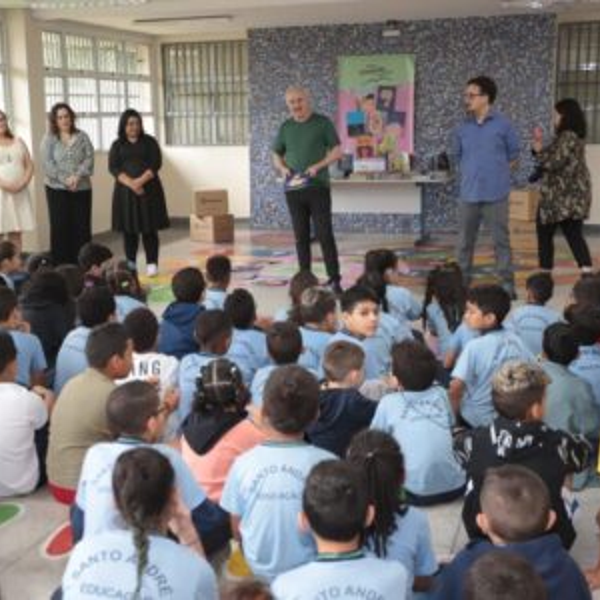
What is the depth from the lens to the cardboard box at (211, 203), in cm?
1010.2
